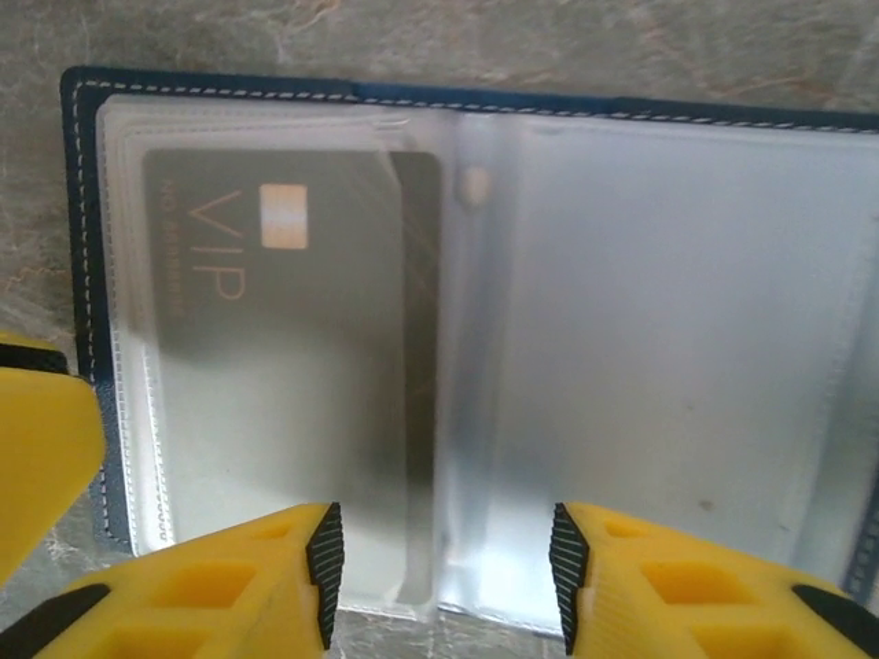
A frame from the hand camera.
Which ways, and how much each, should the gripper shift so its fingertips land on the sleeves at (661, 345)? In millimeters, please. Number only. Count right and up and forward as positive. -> (39, 27, 17)
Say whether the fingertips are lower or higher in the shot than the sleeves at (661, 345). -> lower
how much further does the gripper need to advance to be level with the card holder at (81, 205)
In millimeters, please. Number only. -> 41
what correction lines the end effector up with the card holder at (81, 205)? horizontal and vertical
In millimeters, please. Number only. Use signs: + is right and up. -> (-76, 47)
